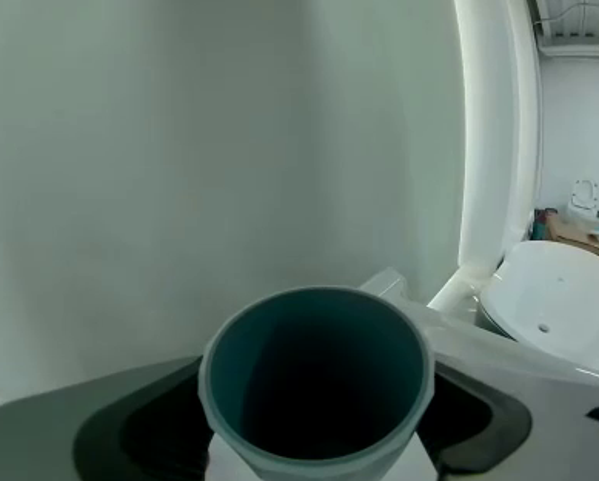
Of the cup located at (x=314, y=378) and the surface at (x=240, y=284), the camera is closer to the cup located at (x=314, y=378).
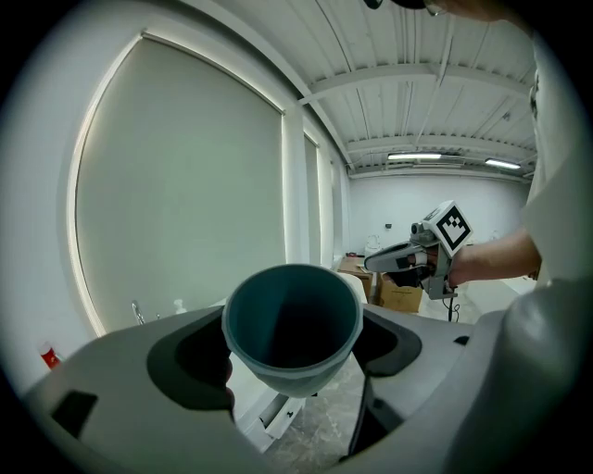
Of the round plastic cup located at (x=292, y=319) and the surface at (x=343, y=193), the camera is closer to the round plastic cup located at (x=292, y=319).
